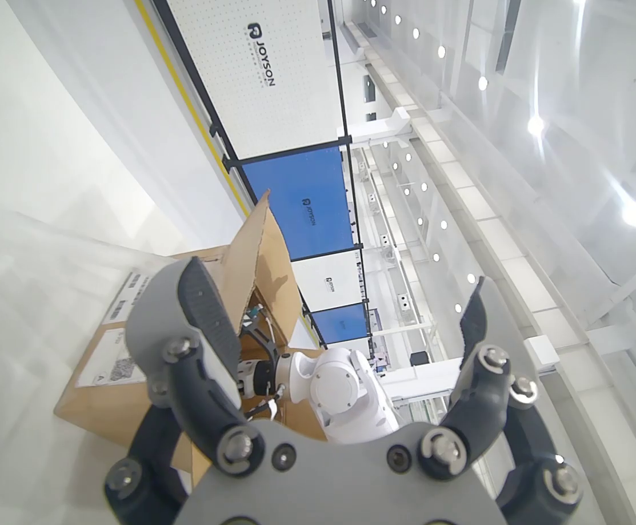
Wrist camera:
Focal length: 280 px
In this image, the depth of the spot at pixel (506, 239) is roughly 505 cm.
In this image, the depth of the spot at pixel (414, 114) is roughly 697 cm.
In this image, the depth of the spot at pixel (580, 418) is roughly 364 cm.
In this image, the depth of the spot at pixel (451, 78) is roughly 578 cm.
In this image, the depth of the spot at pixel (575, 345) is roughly 391 cm.
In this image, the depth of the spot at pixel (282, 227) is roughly 318 cm.
